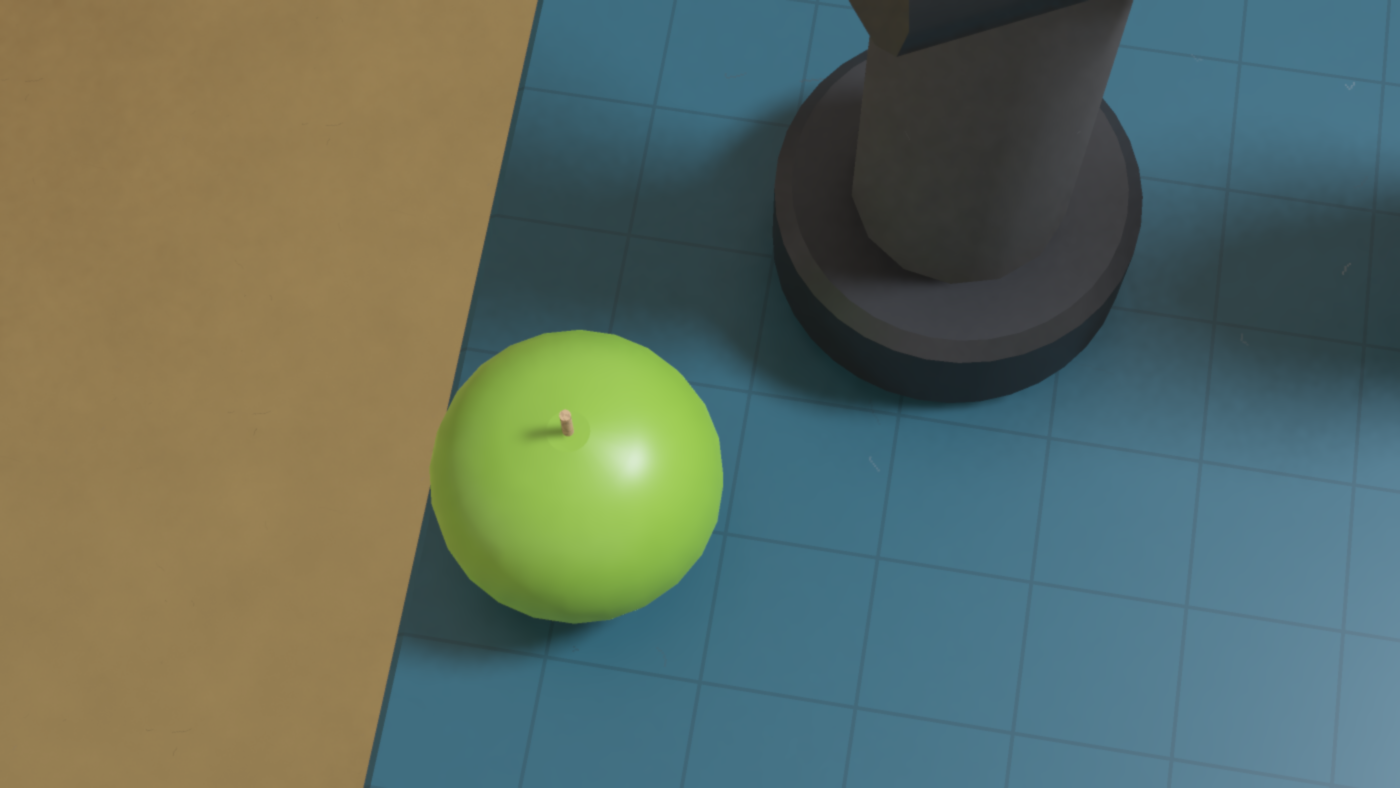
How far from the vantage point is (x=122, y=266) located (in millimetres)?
1393

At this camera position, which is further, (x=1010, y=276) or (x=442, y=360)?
(x=442, y=360)

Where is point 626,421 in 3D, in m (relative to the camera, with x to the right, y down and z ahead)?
(-0.016, 0.006, 0.506)

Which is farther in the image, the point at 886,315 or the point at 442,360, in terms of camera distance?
the point at 442,360

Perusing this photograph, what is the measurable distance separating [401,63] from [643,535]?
97.9cm

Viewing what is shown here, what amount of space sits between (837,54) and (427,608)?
0.595 ft

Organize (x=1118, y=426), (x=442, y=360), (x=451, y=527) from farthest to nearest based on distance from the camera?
(x=442, y=360) → (x=1118, y=426) → (x=451, y=527)

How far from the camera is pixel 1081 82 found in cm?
46.3

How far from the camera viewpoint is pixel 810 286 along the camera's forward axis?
548 millimetres

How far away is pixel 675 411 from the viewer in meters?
0.514

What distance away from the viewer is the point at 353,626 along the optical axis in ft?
4.304

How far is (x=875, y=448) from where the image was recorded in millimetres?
567

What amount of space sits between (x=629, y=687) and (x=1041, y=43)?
0.192m

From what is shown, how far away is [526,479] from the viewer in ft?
1.645

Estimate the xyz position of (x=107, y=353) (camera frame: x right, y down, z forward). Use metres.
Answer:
(-0.353, -0.024, 1.373)

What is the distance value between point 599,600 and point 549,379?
5.1 centimetres

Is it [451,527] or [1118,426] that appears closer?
[451,527]

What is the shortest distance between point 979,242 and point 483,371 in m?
0.116

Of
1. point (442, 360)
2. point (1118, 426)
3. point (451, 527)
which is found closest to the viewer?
point (451, 527)

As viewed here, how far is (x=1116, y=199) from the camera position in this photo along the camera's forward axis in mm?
551

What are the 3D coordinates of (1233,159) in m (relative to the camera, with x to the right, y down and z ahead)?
(0.137, -0.060, 0.593)

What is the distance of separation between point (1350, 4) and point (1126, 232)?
113 mm

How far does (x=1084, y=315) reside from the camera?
54.4 centimetres
